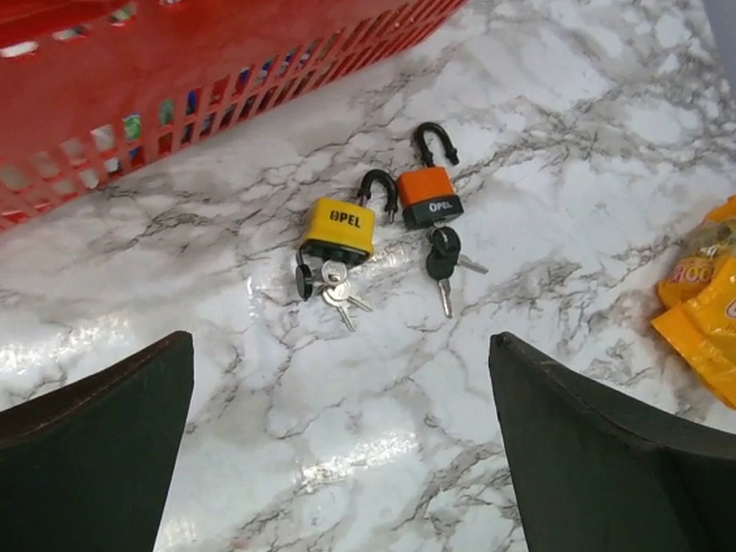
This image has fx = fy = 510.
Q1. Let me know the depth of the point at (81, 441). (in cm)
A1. About 8.7cm.

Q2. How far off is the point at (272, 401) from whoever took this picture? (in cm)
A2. About 34.3cm.

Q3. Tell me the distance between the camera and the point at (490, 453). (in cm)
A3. About 39.7cm.

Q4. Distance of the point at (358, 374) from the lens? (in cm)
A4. About 36.8cm.

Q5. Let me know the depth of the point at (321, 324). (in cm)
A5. About 36.4cm.

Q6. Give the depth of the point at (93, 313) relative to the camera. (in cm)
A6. About 31.2cm.

